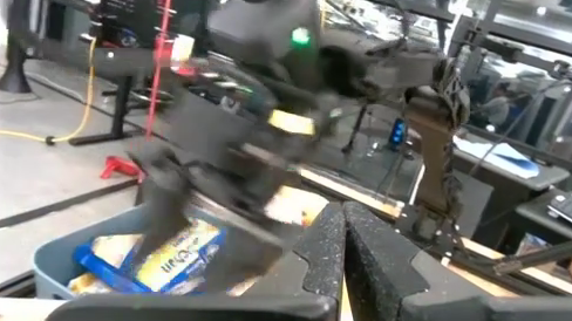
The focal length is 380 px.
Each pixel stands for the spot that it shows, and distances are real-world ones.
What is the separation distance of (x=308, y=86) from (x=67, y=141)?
9.068ft

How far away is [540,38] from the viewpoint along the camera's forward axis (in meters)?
3.03

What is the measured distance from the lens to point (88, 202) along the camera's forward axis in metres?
2.08

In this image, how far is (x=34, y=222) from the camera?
1.81 metres

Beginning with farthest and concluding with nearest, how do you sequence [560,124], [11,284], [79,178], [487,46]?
[79,178]
[487,46]
[560,124]
[11,284]

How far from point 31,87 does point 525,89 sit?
4.21m

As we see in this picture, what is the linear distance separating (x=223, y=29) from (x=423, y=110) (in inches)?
14.26

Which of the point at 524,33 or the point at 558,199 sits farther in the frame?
the point at 524,33

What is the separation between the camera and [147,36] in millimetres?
2239

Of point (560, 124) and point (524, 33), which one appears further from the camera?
point (524, 33)

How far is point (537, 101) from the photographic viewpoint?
3.14 meters

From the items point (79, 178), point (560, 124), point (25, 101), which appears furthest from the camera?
point (25, 101)

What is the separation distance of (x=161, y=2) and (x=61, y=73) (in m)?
2.18

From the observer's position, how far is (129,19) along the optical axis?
7.272 ft

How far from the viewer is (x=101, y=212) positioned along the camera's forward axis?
2.02 meters

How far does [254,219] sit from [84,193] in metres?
2.15

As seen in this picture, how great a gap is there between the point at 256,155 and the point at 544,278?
0.78 m

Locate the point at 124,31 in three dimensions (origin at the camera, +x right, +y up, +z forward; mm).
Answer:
(-948, 764, 2254)

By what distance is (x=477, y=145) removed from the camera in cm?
125.9

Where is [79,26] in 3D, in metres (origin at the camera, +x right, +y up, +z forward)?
(-1.971, 1.281, 3.659)

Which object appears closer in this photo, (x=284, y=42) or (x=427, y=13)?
(x=284, y=42)

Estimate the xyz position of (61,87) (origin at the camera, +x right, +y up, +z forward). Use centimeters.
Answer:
(-202.3, 66.2, 348.8)

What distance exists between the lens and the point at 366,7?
335.8cm
